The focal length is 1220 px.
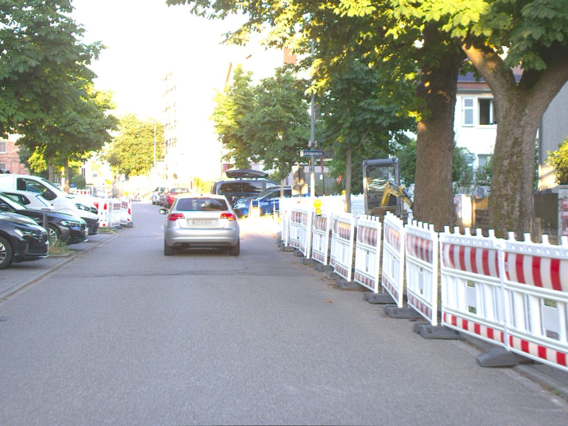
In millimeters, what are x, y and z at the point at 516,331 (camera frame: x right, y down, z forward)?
(2059, 1042, 10810)

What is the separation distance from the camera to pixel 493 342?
12151 millimetres

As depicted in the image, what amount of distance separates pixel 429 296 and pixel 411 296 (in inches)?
34.2

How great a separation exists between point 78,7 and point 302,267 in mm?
8844

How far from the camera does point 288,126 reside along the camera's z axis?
57.3 meters

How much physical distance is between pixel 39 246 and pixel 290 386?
14.4 metres

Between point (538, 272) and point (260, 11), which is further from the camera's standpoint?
point (260, 11)

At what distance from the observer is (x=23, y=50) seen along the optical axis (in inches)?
1080

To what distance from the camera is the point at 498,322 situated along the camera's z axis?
11.4 metres

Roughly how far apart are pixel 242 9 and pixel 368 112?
16921 millimetres

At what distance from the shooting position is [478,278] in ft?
39.4

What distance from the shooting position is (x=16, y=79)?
2928cm

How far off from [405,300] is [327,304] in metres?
1.03

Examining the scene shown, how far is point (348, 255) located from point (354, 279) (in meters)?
1.99

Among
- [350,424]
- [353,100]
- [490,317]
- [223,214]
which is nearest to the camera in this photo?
[350,424]

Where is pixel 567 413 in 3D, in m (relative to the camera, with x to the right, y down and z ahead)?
(1.98, 1.40, 8.54)

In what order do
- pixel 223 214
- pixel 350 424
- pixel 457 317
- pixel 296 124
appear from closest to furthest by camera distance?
pixel 350 424 < pixel 457 317 < pixel 223 214 < pixel 296 124

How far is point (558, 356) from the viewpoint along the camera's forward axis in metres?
9.84

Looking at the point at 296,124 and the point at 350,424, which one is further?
the point at 296,124

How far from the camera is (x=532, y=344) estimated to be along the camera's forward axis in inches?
408

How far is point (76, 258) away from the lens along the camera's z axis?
25.9 m

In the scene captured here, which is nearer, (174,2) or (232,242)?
(174,2)

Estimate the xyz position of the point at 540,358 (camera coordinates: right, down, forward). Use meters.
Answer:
(2.14, 1.21, 10.20)
